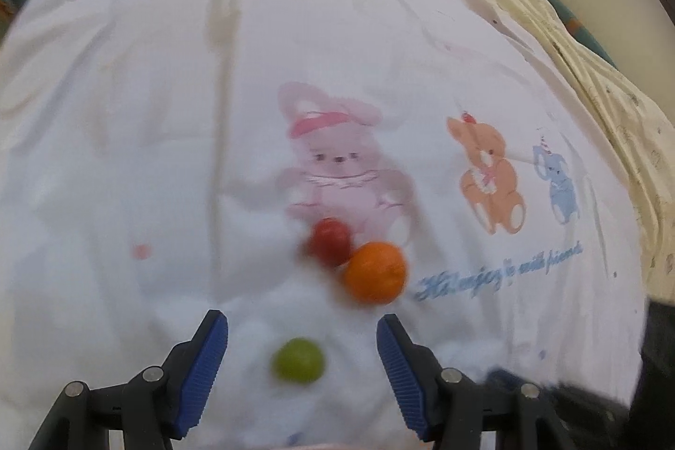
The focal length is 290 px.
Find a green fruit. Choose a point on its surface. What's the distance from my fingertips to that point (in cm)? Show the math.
Where the fingertips would meet: pixel (301, 319), depth ~ 13.1 cm
Green fruit: pixel (298, 360), depth ~ 16.3 cm
Ahead = object depth - fingertip depth = 16.3 - 13.1 = 3.2 cm
Right of the fingertips ~ -0.2 cm
Down from the fingertips ~ 3.5 cm
Total distance = sqrt(ahead**2 + right**2 + down**2) = sqrt(3.2**2 + (-0.2)**2 + 3.5**2) = 4.7 cm
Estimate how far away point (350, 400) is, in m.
0.180
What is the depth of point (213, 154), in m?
0.190
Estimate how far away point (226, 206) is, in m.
0.185
